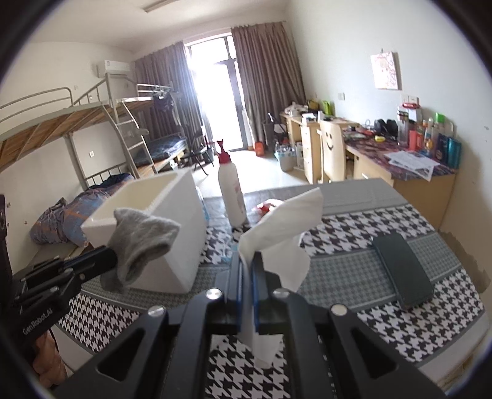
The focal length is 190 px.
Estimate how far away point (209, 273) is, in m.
0.327
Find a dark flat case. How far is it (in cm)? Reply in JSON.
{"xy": [402, 270], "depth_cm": 21.9}
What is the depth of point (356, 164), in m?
0.854
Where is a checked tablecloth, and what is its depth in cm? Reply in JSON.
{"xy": [369, 230], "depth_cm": 33.7}
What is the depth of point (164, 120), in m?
3.416
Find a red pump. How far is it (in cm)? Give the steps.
Pixel: (231, 191)
Edges: (220, 186), (239, 181)
Span in the image = √((239 - 220)² + (186 - 181)²) = 20 px
Real span ≈ 4.1 cm
Depth = focal length × real span / span in the image = 190 × 4.1 / 20 = 38.9 cm
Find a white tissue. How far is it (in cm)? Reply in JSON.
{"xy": [276, 235], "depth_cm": 11.6}
